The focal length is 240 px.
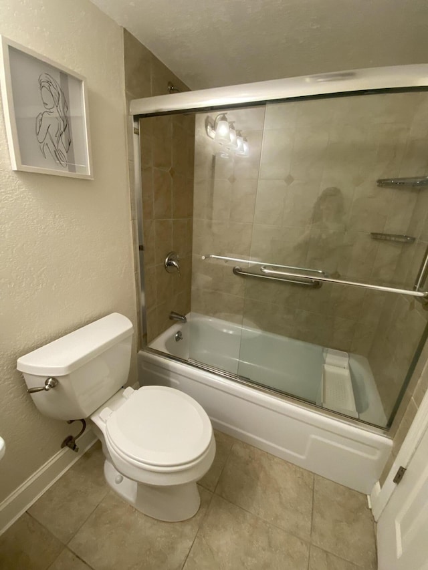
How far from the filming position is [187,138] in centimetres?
169

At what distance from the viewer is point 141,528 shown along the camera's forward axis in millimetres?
1003

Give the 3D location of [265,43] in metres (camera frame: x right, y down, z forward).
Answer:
(0.24, -1.12, 1.11)

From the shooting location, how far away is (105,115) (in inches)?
41.9

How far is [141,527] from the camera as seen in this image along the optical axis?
1.01 metres

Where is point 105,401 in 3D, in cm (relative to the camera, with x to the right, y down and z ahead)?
(-51, 55, 114)

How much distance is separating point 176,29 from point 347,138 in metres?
1.03

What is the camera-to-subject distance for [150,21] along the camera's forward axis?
1011 mm

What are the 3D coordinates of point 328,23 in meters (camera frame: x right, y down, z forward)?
(0.46, -1.06, 0.97)

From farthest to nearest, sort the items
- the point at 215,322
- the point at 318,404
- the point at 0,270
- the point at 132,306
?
the point at 215,322 > the point at 132,306 > the point at 318,404 > the point at 0,270

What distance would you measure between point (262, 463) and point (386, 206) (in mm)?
1614

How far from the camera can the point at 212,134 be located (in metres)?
1.66

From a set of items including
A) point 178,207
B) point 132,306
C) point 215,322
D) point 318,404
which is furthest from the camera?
point 215,322

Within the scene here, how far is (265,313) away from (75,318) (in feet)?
4.20

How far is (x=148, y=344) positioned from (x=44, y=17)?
5.05ft

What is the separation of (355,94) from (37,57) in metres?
1.11

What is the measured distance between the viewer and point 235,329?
200 cm

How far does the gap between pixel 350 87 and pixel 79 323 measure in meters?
1.47

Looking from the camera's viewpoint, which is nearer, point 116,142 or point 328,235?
point 116,142

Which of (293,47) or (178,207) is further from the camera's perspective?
(178,207)

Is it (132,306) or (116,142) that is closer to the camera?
(116,142)

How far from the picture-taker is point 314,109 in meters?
1.25

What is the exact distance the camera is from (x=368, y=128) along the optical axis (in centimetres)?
133
